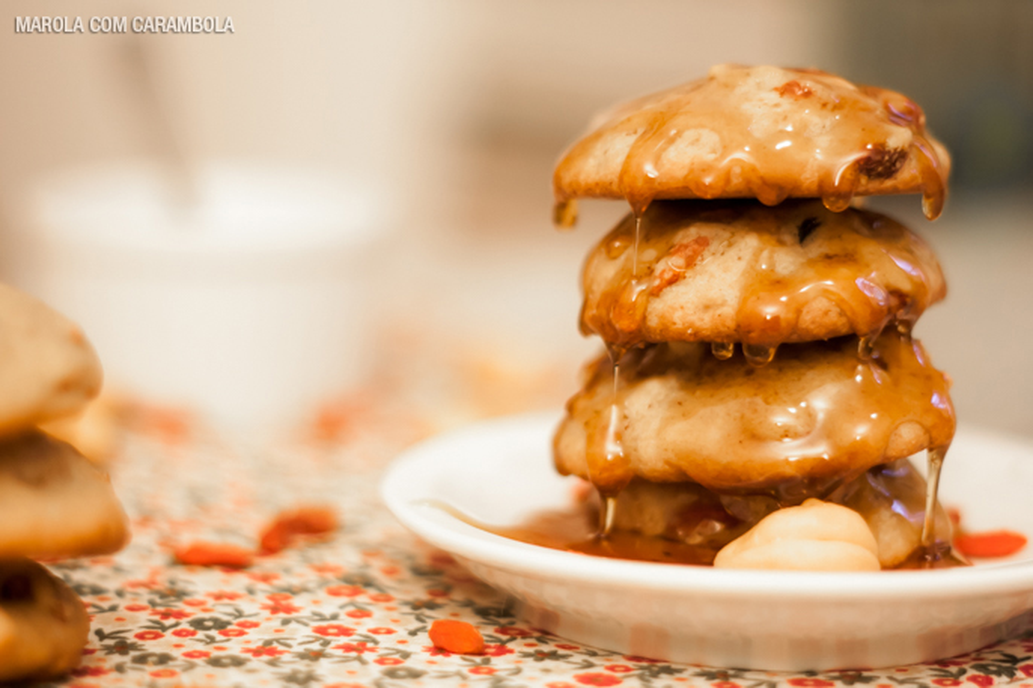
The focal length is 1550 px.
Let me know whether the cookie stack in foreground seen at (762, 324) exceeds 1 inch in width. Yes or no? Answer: yes
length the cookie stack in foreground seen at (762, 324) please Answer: 3 inches
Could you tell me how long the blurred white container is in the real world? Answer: 4 inches
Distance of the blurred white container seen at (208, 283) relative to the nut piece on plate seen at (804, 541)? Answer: 8 inches
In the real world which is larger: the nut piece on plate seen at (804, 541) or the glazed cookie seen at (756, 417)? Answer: the glazed cookie
